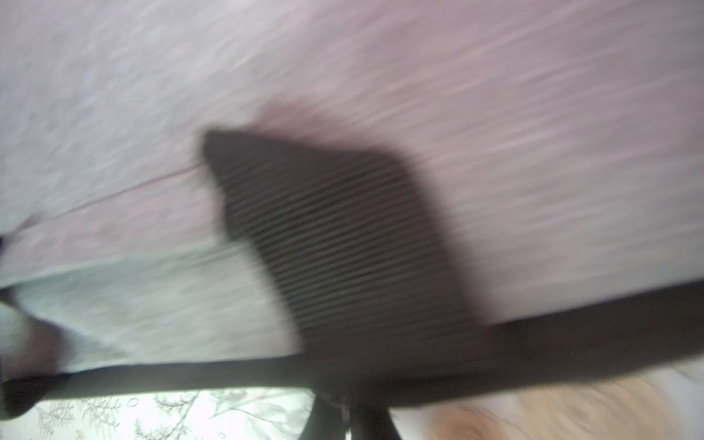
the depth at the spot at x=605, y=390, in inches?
3.1 inches
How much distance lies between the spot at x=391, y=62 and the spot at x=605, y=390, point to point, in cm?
11.7 centimetres
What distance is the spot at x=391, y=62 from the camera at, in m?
0.069 metres
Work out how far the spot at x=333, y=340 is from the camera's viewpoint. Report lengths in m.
0.086 metres
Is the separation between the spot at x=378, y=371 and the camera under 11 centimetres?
Yes
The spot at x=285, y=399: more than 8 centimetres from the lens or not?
Yes
